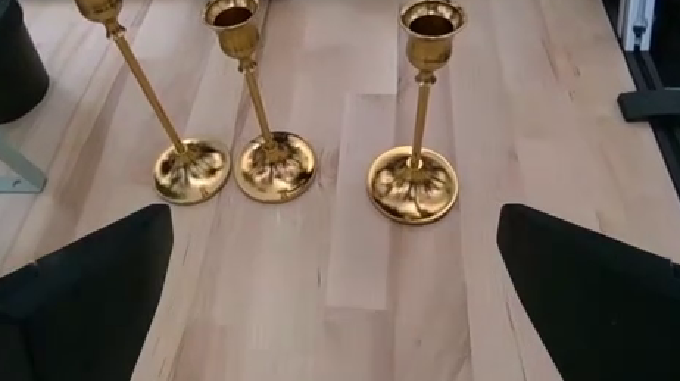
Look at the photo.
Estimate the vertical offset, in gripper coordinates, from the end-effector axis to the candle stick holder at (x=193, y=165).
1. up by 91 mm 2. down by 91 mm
2

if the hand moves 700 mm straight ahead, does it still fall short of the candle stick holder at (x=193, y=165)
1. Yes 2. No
2

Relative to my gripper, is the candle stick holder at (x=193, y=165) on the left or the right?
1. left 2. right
1

